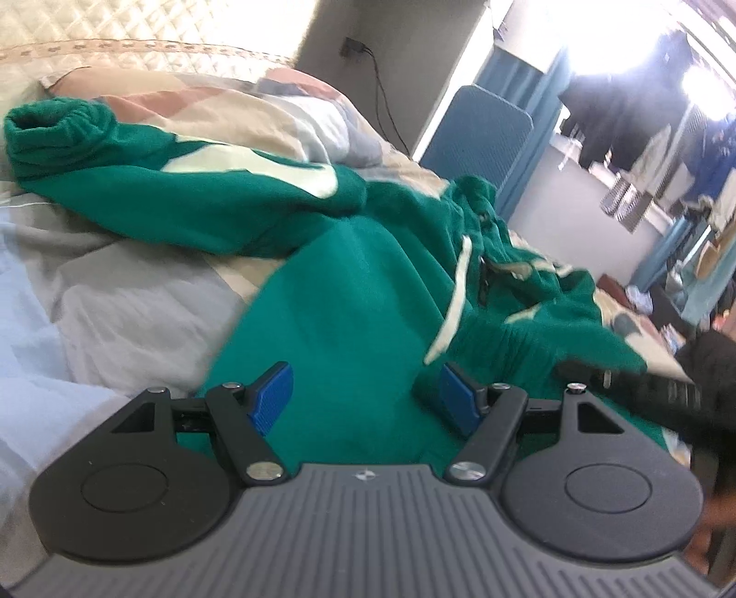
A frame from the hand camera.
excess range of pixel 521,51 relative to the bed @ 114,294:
1.541 meters
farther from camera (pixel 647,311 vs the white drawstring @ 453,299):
Pixel 647,311
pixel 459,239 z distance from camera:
0.485 meters
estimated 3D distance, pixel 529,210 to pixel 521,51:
1.168 meters
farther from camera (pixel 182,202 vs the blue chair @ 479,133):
The blue chair @ 479,133
